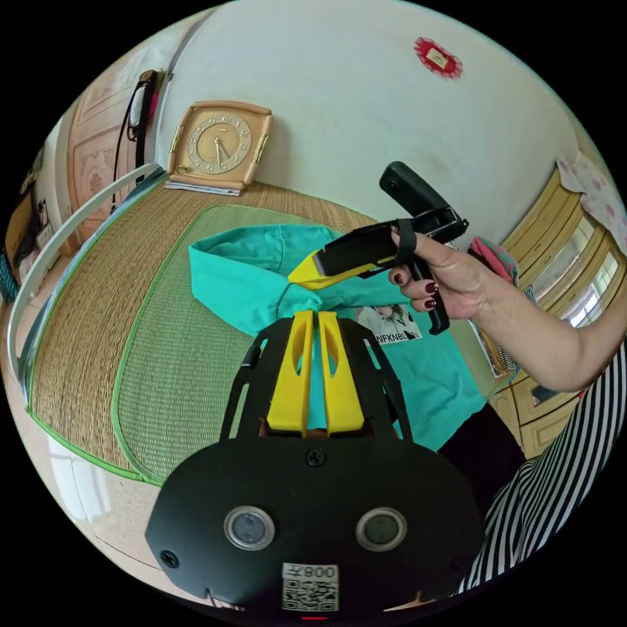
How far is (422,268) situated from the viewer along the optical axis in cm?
15.8

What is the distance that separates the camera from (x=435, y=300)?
0.160 metres

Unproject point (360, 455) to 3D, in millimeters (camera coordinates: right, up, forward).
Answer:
(14, -42, 47)

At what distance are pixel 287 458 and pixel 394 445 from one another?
0.035 meters

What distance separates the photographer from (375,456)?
0.153ft

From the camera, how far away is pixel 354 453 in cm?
4.8

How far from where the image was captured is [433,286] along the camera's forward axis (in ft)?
0.485

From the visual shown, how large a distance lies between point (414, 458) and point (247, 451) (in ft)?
0.177

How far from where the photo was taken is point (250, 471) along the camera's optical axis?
42 millimetres

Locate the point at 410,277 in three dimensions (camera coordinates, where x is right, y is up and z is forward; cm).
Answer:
(9.3, 4.2, 16.6)

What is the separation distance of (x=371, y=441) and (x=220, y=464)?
0.050 m

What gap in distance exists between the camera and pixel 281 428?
2.42 inches

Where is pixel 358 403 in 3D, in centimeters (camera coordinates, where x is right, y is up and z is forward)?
(1.7, -3.3, 6.9)

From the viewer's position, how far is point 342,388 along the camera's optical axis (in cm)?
7.5

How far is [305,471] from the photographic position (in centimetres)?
4.3
